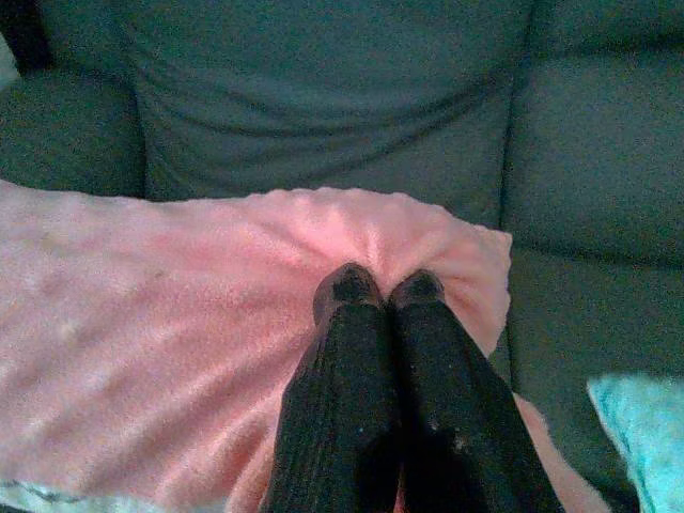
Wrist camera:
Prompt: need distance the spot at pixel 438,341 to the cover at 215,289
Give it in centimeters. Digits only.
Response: 6.6

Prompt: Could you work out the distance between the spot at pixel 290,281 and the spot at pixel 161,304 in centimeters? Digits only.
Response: 3.4

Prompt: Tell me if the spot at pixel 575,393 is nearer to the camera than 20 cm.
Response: no

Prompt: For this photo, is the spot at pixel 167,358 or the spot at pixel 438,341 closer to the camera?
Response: spot at pixel 438,341

